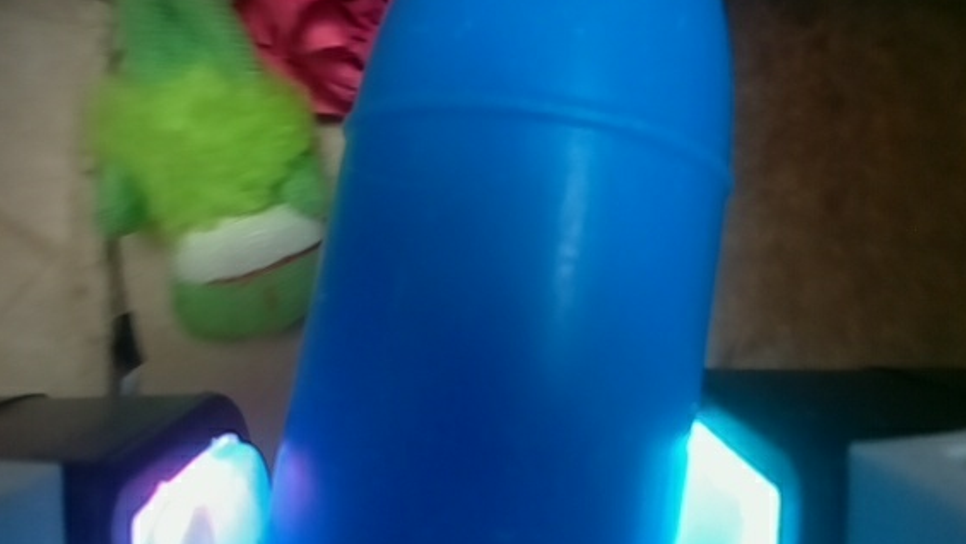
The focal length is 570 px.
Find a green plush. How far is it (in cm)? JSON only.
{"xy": [207, 178], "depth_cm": 10.6}
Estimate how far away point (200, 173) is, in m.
0.106
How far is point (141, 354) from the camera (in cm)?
13.6
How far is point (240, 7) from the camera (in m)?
0.110
